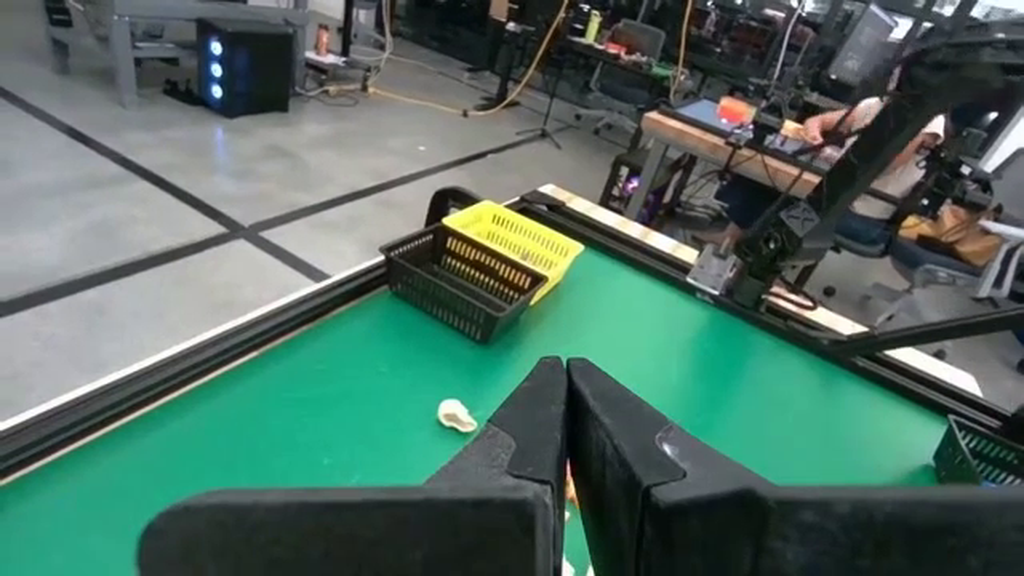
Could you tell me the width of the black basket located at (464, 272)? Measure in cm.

Approximately 15.6 cm.

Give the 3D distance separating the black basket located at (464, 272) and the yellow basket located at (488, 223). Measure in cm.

They're about 10.1 cm apart.

